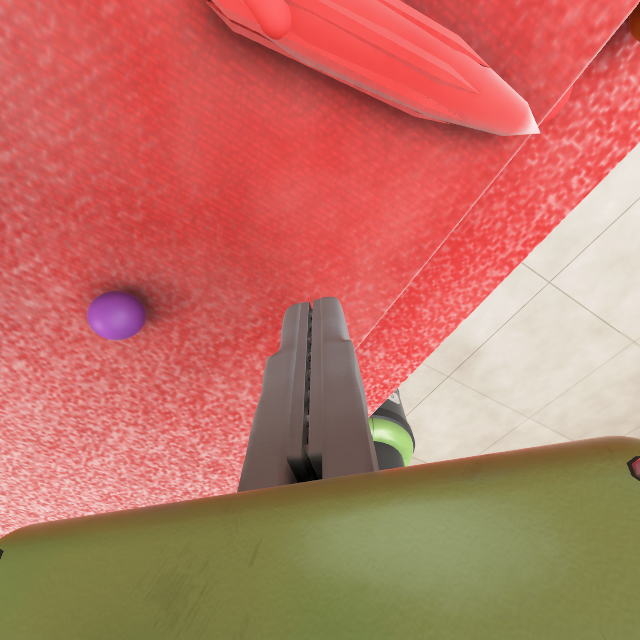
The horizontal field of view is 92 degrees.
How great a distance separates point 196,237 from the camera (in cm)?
15.2

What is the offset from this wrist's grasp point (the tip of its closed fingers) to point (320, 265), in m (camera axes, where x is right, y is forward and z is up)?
(0.001, 0.014, 0.019)

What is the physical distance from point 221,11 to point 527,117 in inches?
4.41

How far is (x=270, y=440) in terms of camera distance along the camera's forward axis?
0.229ft

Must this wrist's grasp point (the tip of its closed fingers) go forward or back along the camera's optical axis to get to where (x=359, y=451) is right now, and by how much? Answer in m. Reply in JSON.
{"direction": "back", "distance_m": 0.084}

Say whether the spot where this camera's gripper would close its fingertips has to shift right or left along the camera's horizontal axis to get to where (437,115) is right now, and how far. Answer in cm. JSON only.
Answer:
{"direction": "right", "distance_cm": 4.4}

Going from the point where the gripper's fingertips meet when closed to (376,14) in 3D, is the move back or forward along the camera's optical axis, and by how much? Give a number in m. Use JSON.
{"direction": "back", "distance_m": 0.053}

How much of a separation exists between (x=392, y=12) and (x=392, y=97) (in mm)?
22

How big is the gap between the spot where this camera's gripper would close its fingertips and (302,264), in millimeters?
26

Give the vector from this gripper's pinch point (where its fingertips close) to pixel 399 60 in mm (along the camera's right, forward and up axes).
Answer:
(26, -47, 74)

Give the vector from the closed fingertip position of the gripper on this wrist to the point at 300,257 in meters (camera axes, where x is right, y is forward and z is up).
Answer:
(-0.009, 0.012, 0.023)

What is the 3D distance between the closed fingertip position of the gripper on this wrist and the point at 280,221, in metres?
0.042

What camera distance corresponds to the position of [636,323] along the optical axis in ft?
3.441

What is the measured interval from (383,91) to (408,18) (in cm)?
1.9

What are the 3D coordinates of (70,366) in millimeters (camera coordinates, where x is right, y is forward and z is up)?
(-157, 195, -29)

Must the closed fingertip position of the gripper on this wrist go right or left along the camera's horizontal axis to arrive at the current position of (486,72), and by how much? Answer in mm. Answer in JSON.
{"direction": "right", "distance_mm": 57}

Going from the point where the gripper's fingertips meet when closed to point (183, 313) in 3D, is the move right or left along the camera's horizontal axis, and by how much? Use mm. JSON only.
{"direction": "left", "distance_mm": 76}

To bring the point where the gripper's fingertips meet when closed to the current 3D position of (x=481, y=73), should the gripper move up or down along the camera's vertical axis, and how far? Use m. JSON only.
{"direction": "up", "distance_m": 0.073}

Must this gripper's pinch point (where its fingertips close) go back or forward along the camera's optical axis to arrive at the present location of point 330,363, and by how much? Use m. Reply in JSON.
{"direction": "back", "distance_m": 0.059}

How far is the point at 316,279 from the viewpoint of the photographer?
164 mm
